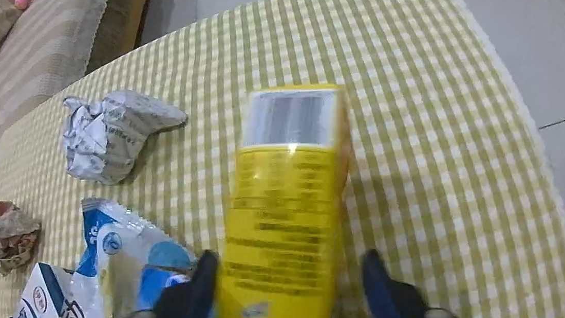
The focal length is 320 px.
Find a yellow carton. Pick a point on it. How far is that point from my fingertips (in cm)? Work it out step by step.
Where the fingertips would meet: at (292, 264), depth ~ 12.9 cm
Yellow carton: at (277, 277), depth ~ 9.1 cm
Forward = object depth - fingertip depth = 9.1 - 12.9 = -3.8 cm
Right of the fingertips ~ -0.5 cm
Down from the fingertips ~ -0.7 cm
Straight-line distance = sqrt(forward**2 + right**2 + down**2) = sqrt((-3.8)**2 + (-0.5)**2 + (-0.7)**2) = 3.9 cm
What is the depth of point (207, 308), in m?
0.09
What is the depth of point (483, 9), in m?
0.68
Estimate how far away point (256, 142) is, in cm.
10.8
